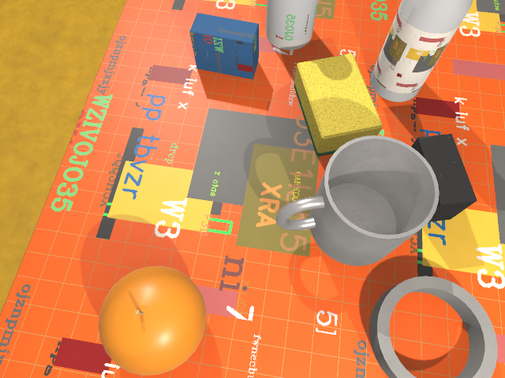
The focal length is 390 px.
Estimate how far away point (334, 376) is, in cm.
32.3
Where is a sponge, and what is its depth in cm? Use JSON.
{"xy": [334, 102], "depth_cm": 38.7}
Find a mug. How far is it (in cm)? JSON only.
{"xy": [368, 198], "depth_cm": 38.3}
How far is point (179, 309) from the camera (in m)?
0.28
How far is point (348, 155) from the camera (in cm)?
32.8
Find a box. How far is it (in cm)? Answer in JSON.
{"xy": [225, 45], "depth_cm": 40.7}
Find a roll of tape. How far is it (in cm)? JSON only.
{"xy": [459, 302], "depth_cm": 32.9}
